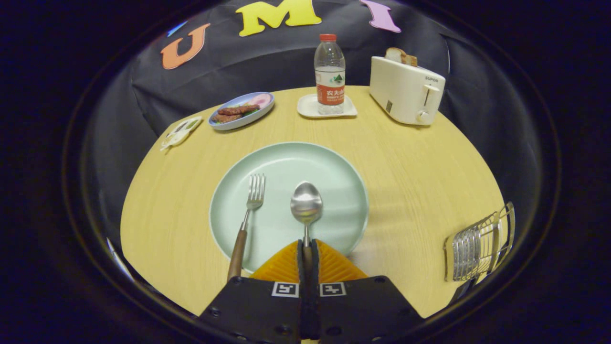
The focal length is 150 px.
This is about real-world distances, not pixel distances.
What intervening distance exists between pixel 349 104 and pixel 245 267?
1.419 feet

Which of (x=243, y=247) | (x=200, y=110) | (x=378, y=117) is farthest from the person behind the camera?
(x=200, y=110)

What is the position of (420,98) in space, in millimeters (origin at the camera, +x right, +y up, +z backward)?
(231, 183, -215)

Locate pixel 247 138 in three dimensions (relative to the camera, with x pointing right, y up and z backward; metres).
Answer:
(-0.141, 0.096, -0.320)

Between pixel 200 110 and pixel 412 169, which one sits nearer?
pixel 412 169

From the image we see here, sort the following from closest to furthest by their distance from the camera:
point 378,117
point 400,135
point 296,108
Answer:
point 400,135
point 378,117
point 296,108

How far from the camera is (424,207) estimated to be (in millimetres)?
176

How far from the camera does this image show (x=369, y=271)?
0.132 m

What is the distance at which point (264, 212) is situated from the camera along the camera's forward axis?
19.7cm

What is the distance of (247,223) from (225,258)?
0.231 feet

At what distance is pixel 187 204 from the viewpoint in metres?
0.213

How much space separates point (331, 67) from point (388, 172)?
0.811 feet

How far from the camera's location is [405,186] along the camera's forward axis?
0.205 m

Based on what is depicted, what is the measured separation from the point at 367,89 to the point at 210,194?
59.2 cm

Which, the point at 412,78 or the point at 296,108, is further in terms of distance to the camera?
the point at 296,108

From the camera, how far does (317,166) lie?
23.5cm

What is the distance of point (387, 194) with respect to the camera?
201 millimetres

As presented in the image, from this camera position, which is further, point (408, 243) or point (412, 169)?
point (412, 169)

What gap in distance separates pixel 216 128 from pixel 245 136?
0.109 m

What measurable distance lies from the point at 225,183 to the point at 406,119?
1.280 ft

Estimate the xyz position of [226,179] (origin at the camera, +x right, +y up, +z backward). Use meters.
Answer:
(-0.127, -0.008, -0.212)

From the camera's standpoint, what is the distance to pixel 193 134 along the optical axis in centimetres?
38.6

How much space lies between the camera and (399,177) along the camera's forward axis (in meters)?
0.217
